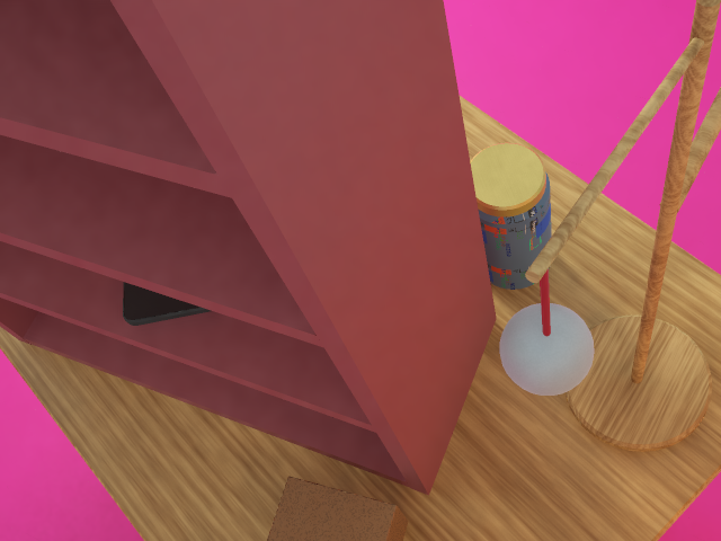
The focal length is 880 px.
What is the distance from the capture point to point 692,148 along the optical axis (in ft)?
1.718

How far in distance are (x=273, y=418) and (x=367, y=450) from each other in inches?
3.74

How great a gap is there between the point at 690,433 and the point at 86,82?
1.874 ft

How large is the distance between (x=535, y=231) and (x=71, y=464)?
3.576 ft

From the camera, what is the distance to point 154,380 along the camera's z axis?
33.51 inches

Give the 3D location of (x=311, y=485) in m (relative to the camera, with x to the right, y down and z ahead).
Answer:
(-0.040, 0.177, 0.725)

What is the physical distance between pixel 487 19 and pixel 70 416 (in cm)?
127.6

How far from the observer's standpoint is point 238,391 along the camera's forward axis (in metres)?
0.827

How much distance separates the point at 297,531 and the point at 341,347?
28.7cm

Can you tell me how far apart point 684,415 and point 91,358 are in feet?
1.828

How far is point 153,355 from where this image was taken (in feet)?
2.835

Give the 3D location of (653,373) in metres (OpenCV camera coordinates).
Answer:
(0.252, 0.089, 0.758)

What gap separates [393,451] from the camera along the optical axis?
662 mm

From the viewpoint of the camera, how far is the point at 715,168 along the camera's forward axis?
61.03 inches

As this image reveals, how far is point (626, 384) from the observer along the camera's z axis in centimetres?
75.9

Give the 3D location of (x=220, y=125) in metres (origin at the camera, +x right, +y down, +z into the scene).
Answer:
(-0.049, -0.050, 0.306)

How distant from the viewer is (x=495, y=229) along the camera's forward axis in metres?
0.737

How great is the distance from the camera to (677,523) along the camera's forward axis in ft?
4.244
